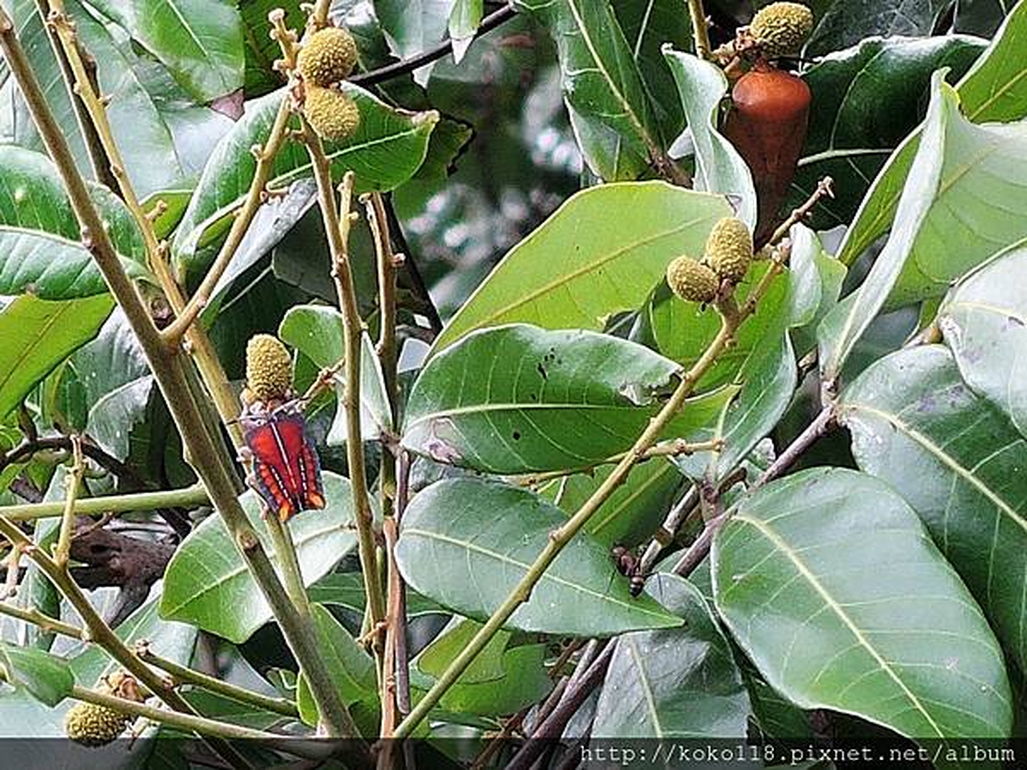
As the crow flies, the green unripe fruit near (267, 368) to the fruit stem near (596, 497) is 0.064 metres.
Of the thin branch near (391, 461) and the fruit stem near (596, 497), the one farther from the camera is the thin branch.
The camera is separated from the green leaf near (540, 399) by 0.378 metres.
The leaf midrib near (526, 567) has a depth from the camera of 0.378 metres.
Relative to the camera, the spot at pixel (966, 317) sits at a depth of 0.360 metres.
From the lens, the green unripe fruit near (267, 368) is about 0.362 metres away.
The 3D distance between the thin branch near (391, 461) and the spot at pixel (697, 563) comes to 0.071 metres.
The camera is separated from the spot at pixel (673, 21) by 0.554 metres.
